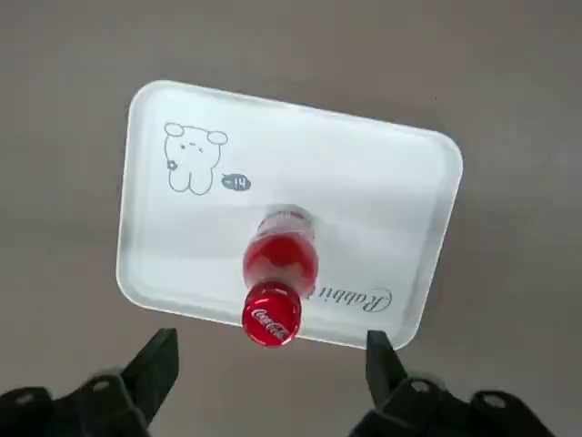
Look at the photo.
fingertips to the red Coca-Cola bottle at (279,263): 2.4 in.
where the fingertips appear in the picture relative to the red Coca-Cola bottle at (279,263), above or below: Below.
